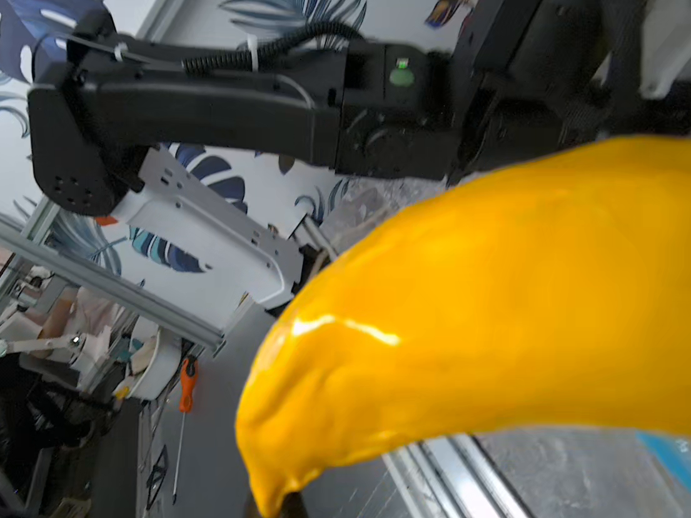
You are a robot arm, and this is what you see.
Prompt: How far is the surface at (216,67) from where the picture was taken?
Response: 0.270 m

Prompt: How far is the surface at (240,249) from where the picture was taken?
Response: 0.399 m

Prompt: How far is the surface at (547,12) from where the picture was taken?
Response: 0.248 m

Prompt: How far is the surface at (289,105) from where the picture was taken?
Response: 0.276 m

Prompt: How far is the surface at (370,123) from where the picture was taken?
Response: 0.283 m

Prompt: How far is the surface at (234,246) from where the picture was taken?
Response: 0.393 m

